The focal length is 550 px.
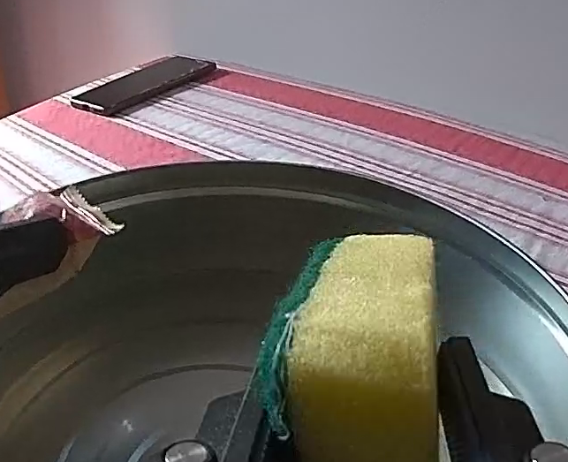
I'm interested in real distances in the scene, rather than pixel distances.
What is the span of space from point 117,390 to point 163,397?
0.020 metres

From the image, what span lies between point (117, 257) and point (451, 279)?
14.4 centimetres

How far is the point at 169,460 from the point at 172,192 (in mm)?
172

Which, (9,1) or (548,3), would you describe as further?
(9,1)

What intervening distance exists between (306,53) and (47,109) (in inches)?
10.36

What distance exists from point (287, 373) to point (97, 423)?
0.436 ft

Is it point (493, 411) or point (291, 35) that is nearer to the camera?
point (493, 411)

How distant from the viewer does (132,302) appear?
229 mm

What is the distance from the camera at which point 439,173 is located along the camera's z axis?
347 millimetres

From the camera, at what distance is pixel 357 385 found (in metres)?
0.091

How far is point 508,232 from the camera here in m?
0.284

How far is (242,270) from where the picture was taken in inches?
9.68

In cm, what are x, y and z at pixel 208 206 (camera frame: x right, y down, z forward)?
(-3.4, -1.1, 24.3)

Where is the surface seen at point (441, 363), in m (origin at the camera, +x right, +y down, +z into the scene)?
(0.030, 0.026, 0.101)

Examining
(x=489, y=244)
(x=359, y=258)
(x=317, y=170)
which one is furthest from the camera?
(x=317, y=170)

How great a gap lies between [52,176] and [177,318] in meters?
0.204

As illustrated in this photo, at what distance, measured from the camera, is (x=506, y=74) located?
40.4 cm

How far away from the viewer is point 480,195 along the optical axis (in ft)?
1.047

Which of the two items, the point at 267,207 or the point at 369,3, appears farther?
the point at 369,3

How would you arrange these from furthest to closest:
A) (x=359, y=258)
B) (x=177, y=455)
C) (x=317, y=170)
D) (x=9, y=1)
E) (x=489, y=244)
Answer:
(x=9, y=1) → (x=317, y=170) → (x=489, y=244) → (x=359, y=258) → (x=177, y=455)

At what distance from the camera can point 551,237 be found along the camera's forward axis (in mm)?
278

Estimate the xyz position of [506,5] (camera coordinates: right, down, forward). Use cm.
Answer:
(17.2, -17.9, 37.7)

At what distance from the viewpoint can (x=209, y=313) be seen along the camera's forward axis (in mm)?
233
